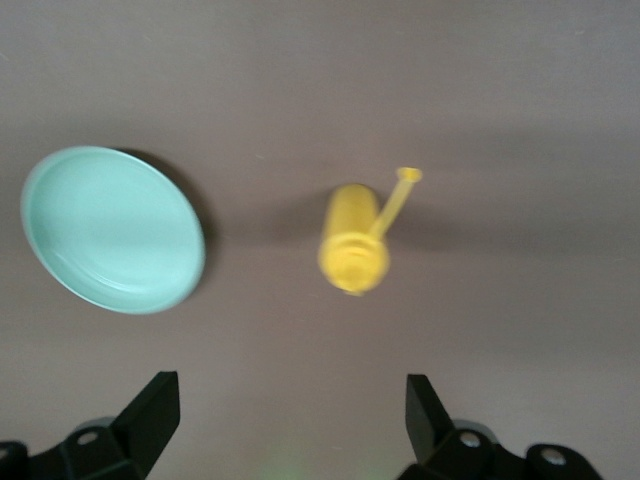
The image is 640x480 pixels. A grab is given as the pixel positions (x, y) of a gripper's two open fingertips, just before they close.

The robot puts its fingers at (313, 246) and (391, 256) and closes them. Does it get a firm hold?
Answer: Yes

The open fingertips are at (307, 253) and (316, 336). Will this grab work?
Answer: No

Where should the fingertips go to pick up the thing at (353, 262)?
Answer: [[311, 251], [395, 250]]

